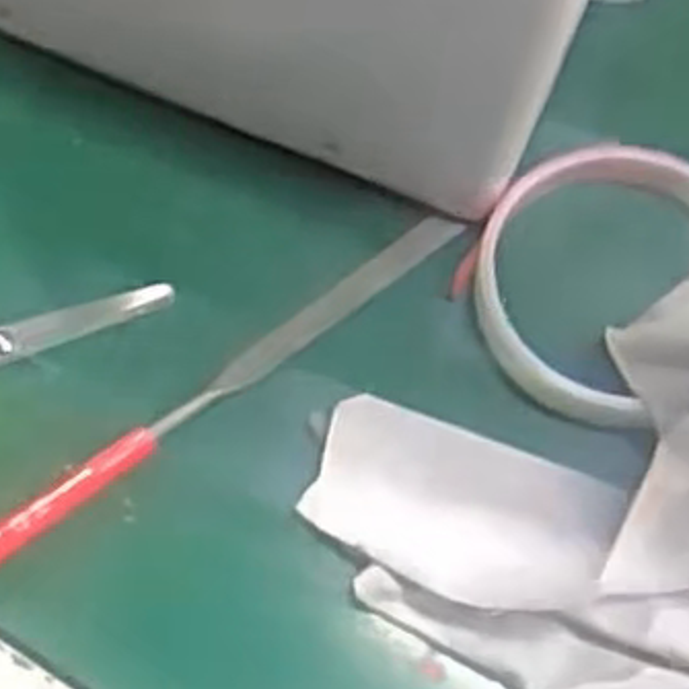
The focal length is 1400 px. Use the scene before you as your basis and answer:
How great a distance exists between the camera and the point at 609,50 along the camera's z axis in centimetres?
47.1

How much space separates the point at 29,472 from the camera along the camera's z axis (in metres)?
0.39

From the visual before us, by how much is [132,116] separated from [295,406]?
106 mm

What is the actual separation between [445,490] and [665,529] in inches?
2.46

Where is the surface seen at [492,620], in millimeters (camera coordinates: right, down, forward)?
(39, 73, 375)

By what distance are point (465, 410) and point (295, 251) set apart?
6.9 centimetres

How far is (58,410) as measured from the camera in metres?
0.40

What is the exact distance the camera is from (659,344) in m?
0.40

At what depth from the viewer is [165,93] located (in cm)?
42.6

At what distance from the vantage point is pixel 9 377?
1.310 ft

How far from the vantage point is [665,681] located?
0.36 m

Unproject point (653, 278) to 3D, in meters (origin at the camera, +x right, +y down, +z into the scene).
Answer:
(0.090, -0.019, 0.421)

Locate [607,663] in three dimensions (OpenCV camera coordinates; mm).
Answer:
(67, 82, 364)

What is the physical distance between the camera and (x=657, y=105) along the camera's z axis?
481 millimetres

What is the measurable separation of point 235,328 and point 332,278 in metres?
0.03

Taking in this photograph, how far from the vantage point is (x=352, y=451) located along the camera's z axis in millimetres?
393

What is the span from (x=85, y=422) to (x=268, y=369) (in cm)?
5.5

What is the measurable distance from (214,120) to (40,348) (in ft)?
0.29
